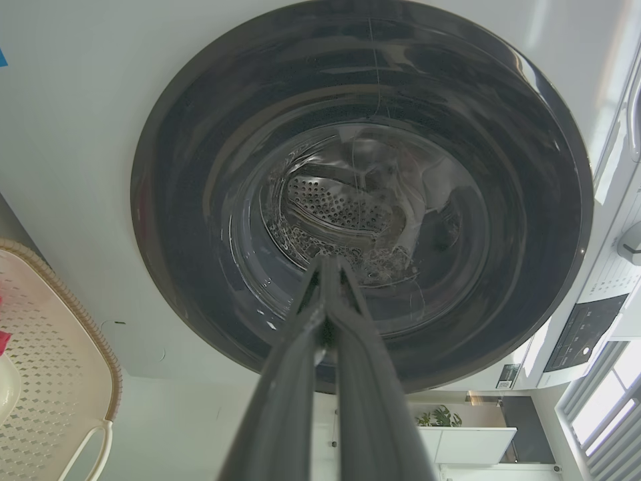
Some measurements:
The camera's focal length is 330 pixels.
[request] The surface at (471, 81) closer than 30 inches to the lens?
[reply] Yes.
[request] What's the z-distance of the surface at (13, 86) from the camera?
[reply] Around 32.7 centimeters.
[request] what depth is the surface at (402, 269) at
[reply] Close to 43.1 centimeters.
